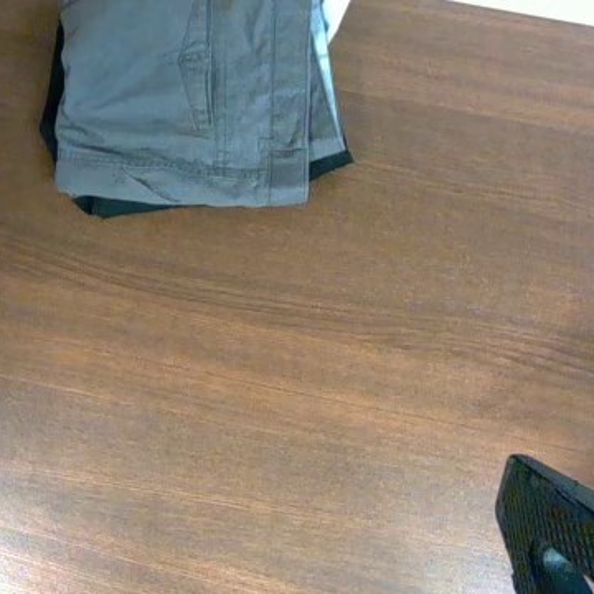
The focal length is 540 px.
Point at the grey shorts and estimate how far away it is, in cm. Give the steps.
Location: (197, 121)
Edges: (61, 103), (335, 103)
Size in pixels = 335 − 61 = 274 px
Physical size ≈ 26.0 cm
Distance from the camera = focal length × physical size / size in pixels = 540 × 26.0 / 274 = 51.2 cm
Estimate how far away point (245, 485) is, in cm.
48.5
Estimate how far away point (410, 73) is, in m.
0.602
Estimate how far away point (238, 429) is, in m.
0.497
